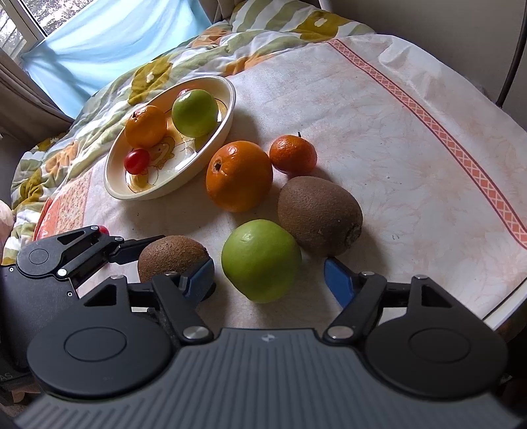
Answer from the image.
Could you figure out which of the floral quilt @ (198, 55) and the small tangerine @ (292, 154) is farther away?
Farther: the floral quilt
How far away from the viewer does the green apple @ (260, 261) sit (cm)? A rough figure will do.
12 centimeters from the camera.
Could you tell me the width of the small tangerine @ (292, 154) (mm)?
I'd estimate 40 millimeters.
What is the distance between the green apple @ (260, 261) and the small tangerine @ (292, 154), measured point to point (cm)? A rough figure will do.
10 centimeters or so.
